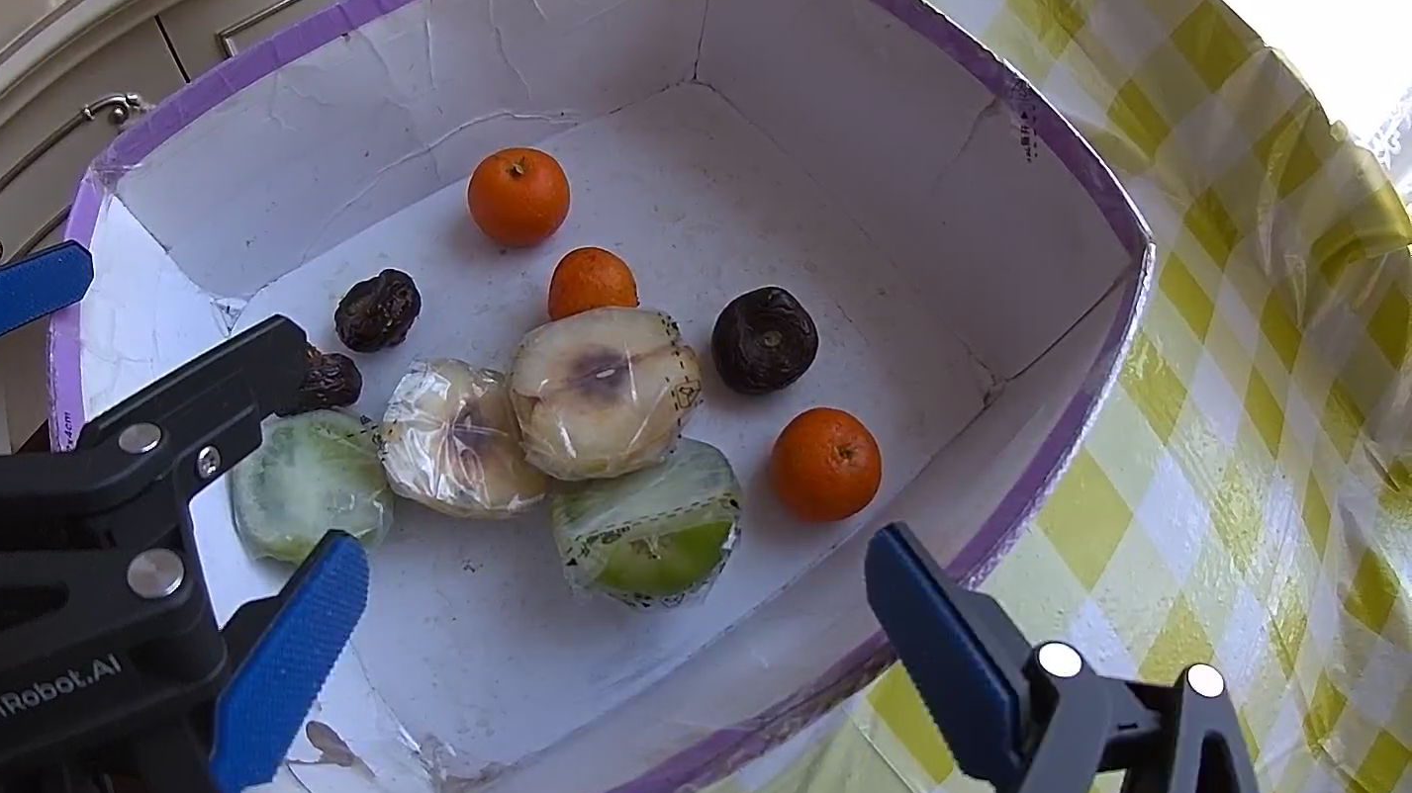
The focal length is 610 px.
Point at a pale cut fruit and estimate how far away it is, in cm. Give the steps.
Position in the image: (607, 386)
Endpoints: (516, 413), (699, 371)
Size in pixels = √((699 - 516)² + (413 - 371)²) = 188 px
Real size ≈ 6.1 cm
Depth = focal length · real size / size in pixels = 610 · 6.1 / 188 = 19.8 cm
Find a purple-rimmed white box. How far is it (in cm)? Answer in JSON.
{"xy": [749, 109], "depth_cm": 30.7}
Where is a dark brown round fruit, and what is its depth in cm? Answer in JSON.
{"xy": [331, 381], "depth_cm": 21.5}
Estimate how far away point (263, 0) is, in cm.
33.1
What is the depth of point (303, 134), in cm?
21.8
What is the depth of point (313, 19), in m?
0.182
